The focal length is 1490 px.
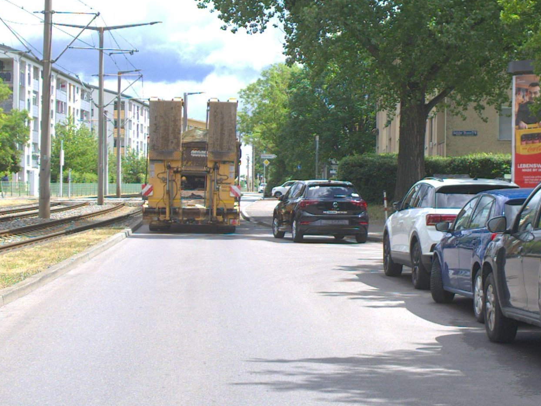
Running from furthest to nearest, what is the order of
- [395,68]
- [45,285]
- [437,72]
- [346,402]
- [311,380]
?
[395,68] → [437,72] → [45,285] → [311,380] → [346,402]

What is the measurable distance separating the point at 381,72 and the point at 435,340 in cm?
3332

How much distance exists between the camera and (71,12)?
5146 centimetres

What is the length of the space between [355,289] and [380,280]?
70.9 inches

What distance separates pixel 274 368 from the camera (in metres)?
12.3

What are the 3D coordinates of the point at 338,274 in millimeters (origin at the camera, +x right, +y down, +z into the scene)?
(1089, 1147, 23977)

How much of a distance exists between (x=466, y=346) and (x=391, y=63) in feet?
105

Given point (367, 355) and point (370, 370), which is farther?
point (367, 355)

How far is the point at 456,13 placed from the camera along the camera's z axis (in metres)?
41.5

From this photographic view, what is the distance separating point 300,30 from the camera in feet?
146

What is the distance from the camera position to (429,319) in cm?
1667

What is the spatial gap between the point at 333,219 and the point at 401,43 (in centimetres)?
1205

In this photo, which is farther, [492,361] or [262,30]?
[262,30]

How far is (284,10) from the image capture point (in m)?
44.9

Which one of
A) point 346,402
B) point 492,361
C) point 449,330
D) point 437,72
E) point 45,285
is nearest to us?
point 346,402

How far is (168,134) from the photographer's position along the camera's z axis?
38.0m

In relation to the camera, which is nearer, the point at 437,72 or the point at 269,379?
the point at 269,379

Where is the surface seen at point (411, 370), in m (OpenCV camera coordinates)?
(1.16, 1.36, 12.23)

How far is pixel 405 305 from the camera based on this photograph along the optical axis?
60.5 feet

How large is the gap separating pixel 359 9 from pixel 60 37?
539 inches

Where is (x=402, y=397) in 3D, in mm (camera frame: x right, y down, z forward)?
(948, 1392, 10761)

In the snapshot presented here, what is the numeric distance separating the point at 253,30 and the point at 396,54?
4250mm

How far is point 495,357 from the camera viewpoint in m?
13.3
